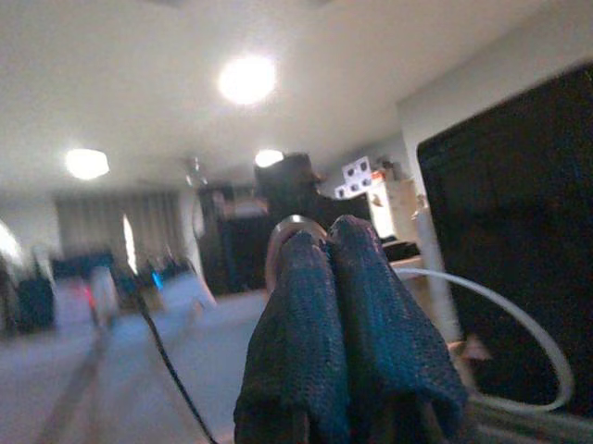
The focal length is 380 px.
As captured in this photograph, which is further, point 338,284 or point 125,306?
point 125,306

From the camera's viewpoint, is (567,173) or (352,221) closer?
(352,221)

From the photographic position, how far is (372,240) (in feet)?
0.266

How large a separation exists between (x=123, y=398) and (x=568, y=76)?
0.692 m

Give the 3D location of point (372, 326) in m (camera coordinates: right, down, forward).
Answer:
(0.012, 0.017, 0.062)

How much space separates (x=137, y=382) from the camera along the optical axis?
1.641 ft

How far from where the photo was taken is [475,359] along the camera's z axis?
0.628 meters

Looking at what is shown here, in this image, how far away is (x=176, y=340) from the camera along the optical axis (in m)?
0.530

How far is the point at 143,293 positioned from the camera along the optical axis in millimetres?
531

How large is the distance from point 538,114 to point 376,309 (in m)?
0.538

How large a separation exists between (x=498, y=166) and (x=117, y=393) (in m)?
0.611

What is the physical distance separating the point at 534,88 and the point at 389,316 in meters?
0.542

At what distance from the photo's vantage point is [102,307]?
19.53 inches

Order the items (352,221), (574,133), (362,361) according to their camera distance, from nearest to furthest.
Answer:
1. (362,361)
2. (352,221)
3. (574,133)

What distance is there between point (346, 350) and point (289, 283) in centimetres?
1.6

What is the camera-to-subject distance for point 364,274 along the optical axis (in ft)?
0.232

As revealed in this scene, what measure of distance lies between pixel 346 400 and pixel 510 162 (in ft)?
1.850

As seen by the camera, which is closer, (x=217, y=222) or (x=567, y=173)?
(x=567, y=173)

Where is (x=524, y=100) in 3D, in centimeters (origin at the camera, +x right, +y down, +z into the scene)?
(29.8, -16.6, 49.3)

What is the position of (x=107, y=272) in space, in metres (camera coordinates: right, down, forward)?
(-0.278, 0.068, 0.540)

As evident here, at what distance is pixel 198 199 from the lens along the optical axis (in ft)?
2.877

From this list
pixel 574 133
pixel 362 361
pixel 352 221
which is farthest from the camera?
pixel 574 133

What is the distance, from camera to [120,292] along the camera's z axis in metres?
0.522
